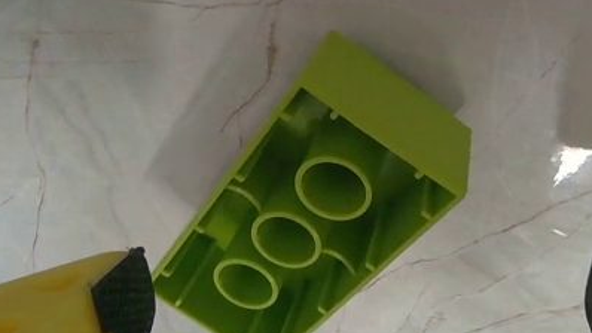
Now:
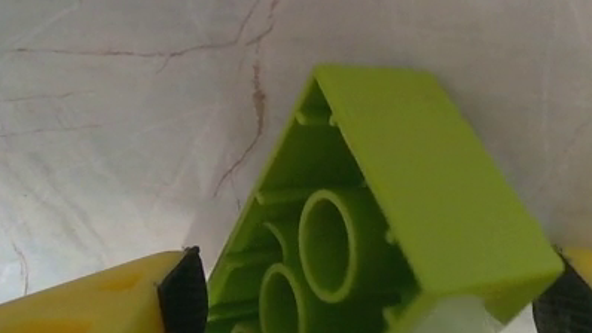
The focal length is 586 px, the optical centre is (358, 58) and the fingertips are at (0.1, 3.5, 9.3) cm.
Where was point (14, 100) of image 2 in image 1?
[64, 33]
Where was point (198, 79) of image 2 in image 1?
[224, 30]
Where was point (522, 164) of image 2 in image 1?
[473, 124]
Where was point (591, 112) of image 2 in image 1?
[529, 86]
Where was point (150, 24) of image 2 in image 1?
out of view
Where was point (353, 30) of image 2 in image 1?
[353, 3]
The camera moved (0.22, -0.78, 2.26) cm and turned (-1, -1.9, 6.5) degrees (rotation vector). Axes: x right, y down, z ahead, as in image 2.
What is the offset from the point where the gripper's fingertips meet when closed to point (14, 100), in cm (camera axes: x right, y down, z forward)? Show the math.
Match in image 1: (64, 33)
Lens distortion: small
Without the rotation = (64, 33) rotated by (1, 1.9, -6.5) degrees = (86, 55)
Disparity in x = 86 - 14 = 72 px
Pixels from centre = 86 - 358 = -272 px
Depth = (focal length * move right - pixels from centre * move ahead) / disparity = (586 * 0.22 - (-272) * 2.26) / 72 = (128.92 - (-614.72)) / 72 = 743.64 / 72 = 10.3 cm
Right of the camera = (x - centre x) * depth / focal length = (14 - 358) * 10.3 / 586 = -6.0 cm
Down from the camera = (y - centre y) * depth / focal length = (100 - 58) * 10.3 / 586 = 0.7 cm
From the fingertips = (right, down, depth) - fingertips = (-6.0, 0.7, 10.3) - (0.1, 3.5, 9.3) = (-6.1, -2.8, 1.0) cm
Between the fingers? no
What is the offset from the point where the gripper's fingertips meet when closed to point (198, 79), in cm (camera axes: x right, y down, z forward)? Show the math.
Match in image 1: (224, 30)
Lens distortion: small
Without the rotation = (224, 30) rotated by (1, 1.9, -6.5) degrees = (241, 34)
Disparity in y = 34 - 79 = -45 px
Pixels from centre = 34 - 58 = -24 px
Depth = (focal length * move down - pixels from centre * move ahead) / disparity = (586 * (-0.78) - (-24) * 2.26) / (-45) = (-457.08 - (-54.24)) / (-45) = -402.84 / (-45) = 9.0 cm
Right of the camera = (x - centre x) * depth / focal length = (198 - 358) * 9.0 / 586 = -2.5 cm
Down from the camera = (y - centre y) * depth / focal length = (79 - 58) * 9.0 / 586 = 0.3 cm
From the fingertips = (right, down, depth) - fingertips = (-2.5, 0.3, 9.0) - (0.1, 3.5, 9.3) = (-2.6, -3.2, -0.3) cm
Between the fingers? no
